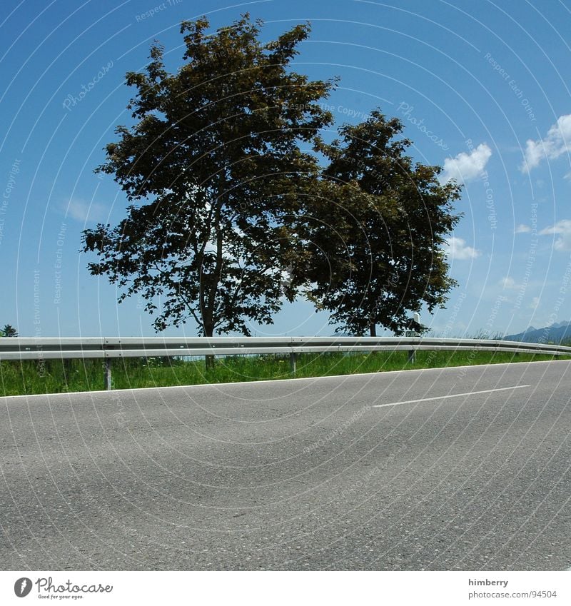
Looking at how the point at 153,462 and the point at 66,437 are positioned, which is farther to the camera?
the point at 66,437

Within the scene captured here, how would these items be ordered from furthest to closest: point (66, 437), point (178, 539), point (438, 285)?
point (438, 285), point (66, 437), point (178, 539)

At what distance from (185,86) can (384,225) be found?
12.5 m

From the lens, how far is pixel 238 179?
19891 millimetres

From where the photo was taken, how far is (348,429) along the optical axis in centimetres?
718

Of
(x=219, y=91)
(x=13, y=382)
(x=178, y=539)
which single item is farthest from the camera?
(x=219, y=91)

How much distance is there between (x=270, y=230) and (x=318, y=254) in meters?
2.72

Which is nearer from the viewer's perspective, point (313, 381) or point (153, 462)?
point (153, 462)

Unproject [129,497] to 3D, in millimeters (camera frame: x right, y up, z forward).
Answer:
(-1189, -1480, 4617)

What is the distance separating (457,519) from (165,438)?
350 centimetres

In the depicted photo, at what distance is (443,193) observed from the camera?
30.2 meters

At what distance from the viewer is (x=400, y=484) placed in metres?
4.98

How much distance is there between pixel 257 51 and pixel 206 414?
16381 mm

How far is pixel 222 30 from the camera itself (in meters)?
20.7

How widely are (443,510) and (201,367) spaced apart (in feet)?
29.3

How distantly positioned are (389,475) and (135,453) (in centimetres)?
247

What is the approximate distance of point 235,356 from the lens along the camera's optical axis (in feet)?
45.6

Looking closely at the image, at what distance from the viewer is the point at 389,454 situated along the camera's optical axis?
19.7 ft

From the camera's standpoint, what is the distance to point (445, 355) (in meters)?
19.1

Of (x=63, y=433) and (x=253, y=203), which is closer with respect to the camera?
(x=63, y=433)

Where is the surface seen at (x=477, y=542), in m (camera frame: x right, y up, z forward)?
(1.20, -1.49, 3.78)

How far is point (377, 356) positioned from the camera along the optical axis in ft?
55.6

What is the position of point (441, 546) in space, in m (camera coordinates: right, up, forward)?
(0.95, -1.49, 3.71)
